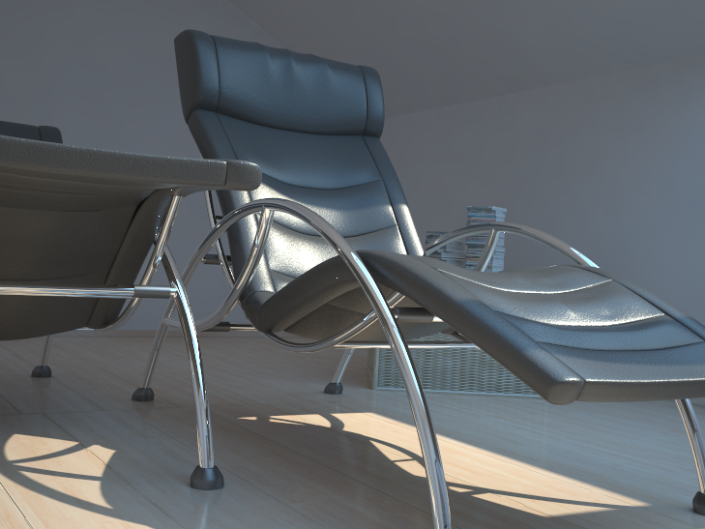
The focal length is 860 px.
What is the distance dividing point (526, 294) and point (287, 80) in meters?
1.42

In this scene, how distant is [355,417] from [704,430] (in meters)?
1.25

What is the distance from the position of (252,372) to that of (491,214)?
50.0 inches

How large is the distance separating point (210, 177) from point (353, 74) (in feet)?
5.49

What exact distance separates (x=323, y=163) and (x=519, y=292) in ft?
3.92

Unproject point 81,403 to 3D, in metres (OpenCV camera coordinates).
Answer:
(-0.89, 0.46, 2.85)

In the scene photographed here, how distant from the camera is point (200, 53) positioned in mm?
2778

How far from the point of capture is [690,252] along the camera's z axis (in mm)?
3685

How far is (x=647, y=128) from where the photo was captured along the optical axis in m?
3.92

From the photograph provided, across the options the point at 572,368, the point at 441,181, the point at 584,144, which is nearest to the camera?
the point at 572,368

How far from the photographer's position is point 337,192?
2853 mm

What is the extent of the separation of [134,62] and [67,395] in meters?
2.67

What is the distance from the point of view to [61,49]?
4.88 meters

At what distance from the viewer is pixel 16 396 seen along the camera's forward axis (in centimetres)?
292

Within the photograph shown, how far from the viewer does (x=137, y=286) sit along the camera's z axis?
206 centimetres

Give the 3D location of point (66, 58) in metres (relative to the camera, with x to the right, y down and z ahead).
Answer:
(-1.60, -1.15, 4.90)

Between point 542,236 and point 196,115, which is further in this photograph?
point 196,115

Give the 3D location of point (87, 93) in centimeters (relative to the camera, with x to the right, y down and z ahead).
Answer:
(-150, -97, 496)

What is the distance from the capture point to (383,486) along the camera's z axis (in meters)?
1.99

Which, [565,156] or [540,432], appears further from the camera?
[565,156]

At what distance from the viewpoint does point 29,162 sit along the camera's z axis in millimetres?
1378

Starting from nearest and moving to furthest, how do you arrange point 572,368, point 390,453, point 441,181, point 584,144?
point 572,368
point 390,453
point 584,144
point 441,181

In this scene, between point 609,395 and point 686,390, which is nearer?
point 609,395
